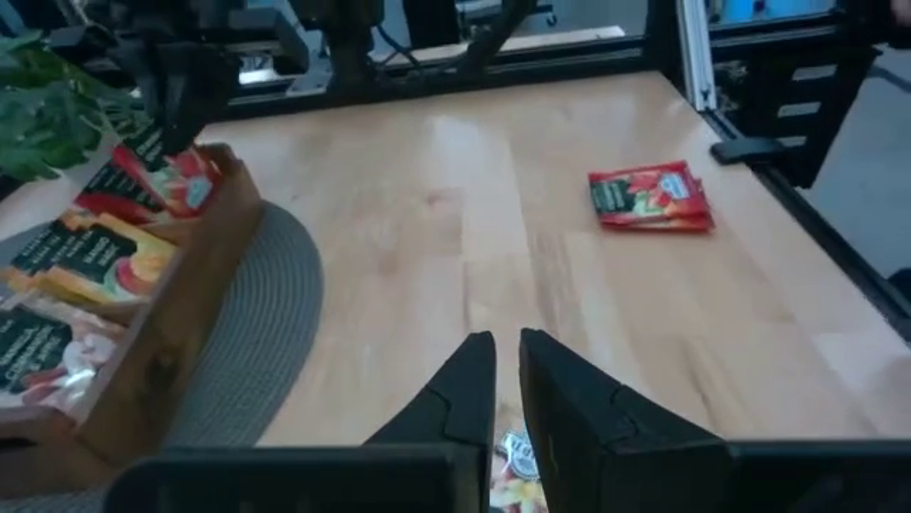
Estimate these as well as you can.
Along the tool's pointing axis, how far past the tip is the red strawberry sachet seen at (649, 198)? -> Roughly 23.4 centimetres ahead of the tips.
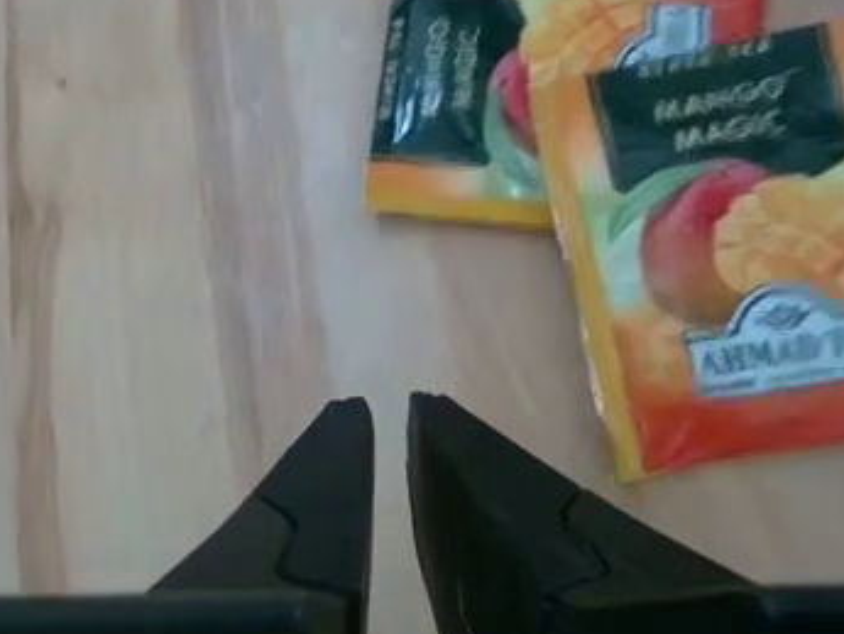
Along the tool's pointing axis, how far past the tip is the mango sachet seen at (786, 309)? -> Roughly 2.9 centimetres ahead of the tips.
